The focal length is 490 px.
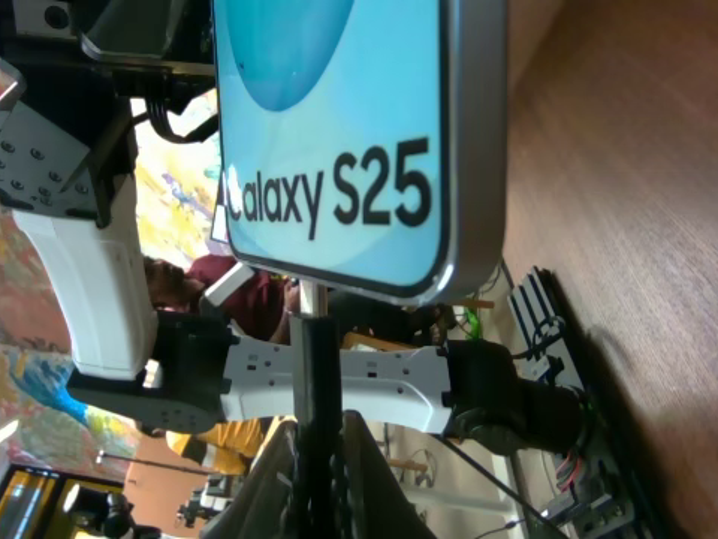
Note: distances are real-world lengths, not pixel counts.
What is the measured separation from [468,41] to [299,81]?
0.03m

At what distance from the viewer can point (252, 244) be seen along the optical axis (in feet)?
0.30

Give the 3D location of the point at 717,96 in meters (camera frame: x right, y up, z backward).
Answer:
(0.315, 0.153, -0.459)

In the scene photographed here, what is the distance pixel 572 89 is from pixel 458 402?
0.47 meters

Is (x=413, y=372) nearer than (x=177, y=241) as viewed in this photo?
Yes

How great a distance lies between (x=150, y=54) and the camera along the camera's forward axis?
0.12 m

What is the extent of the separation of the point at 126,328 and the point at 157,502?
338.2 centimetres

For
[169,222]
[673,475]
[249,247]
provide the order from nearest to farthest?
[249,247] < [673,475] < [169,222]

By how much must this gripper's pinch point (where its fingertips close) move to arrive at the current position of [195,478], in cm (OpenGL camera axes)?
(-112.3, -140.7, -315.4)

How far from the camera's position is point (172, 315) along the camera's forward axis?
42.7 centimetres

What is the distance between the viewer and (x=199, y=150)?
2.49m

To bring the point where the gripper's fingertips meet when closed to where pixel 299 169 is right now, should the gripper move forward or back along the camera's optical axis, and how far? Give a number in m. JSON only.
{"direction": "back", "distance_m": 0.024}

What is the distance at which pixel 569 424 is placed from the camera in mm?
456

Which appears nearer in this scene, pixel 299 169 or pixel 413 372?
pixel 299 169

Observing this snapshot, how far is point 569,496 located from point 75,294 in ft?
1.42

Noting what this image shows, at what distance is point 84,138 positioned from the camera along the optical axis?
0.22 meters

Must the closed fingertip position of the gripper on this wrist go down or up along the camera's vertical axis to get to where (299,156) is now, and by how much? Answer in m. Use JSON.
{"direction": "up", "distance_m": 0.051}

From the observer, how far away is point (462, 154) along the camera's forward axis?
0.05 metres

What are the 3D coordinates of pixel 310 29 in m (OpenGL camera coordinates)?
(-0.007, 0.032, -0.065)

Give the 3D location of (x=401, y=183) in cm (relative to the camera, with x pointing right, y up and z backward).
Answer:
(0.4, 0.9, -5.2)

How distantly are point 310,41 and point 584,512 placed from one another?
483mm

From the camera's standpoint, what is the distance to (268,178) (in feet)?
0.26

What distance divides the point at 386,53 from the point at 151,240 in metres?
3.05

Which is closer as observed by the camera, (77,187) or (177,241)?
(77,187)

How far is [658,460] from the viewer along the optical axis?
42.2 centimetres

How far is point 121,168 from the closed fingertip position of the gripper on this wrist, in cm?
24.5

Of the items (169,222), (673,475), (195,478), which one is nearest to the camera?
(673,475)
